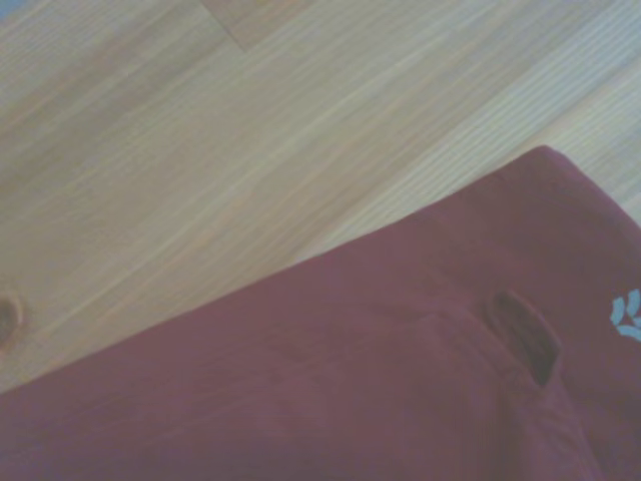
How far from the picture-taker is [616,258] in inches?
7.87

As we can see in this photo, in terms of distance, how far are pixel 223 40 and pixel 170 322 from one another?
0.116 m

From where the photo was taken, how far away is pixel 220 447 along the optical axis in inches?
7.82

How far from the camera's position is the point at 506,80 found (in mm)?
224

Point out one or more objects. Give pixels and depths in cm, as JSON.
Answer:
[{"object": "logo", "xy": [627, 314], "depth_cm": 19.4}]

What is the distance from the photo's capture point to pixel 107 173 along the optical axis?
238 mm

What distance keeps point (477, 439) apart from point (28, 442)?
14.8 cm

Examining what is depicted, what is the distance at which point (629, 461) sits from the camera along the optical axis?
0.601 ft

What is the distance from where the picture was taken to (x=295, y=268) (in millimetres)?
215

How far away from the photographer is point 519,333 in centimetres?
19.6

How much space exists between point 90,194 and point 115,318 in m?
0.051

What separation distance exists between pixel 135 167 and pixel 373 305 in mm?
106

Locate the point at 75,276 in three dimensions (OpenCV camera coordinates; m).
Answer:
(-0.088, 0.012, 0.226)

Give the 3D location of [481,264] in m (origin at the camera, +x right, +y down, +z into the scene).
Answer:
(0.055, 0.007, 0.207)

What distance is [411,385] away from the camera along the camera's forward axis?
0.648 feet
